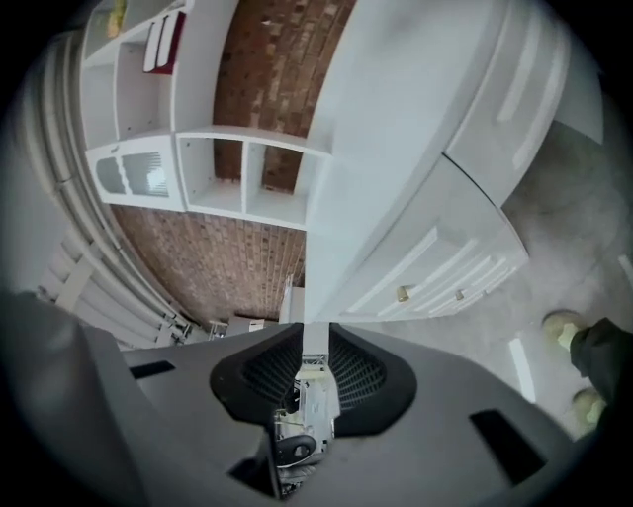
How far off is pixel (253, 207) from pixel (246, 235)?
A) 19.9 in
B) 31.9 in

A)

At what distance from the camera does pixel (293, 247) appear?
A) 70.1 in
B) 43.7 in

B)

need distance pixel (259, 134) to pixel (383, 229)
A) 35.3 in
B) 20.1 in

B)

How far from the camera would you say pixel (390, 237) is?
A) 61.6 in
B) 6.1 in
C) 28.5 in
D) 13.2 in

B)

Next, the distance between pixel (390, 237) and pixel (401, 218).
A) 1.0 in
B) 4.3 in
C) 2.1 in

A)

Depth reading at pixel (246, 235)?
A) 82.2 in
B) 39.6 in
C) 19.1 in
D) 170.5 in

B)

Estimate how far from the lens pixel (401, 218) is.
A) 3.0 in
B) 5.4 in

B)

